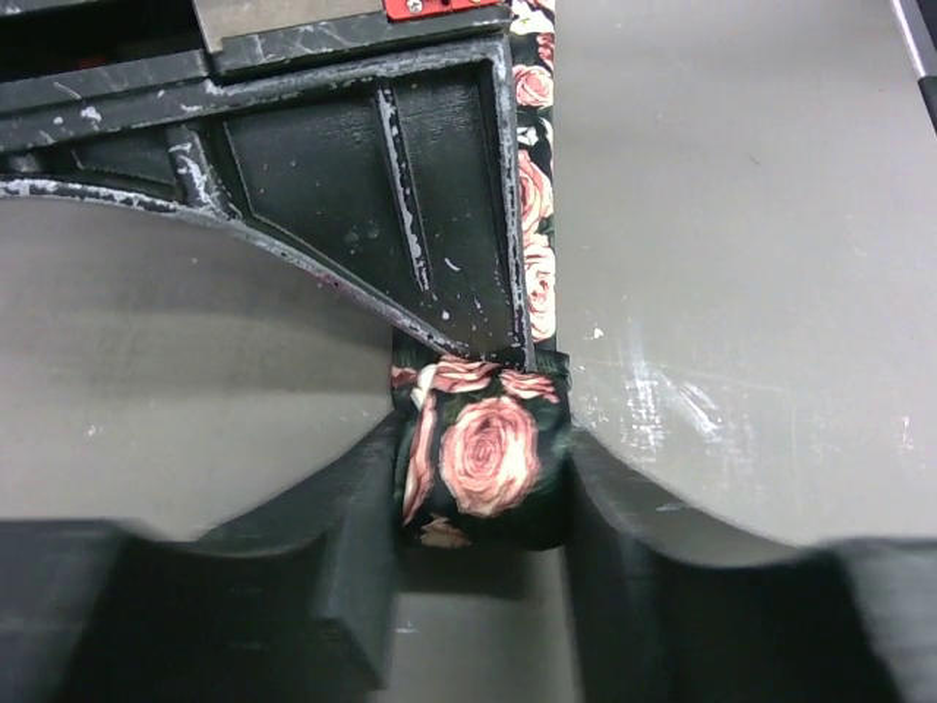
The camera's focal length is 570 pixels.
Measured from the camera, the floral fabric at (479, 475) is 11.3 centimetres away.
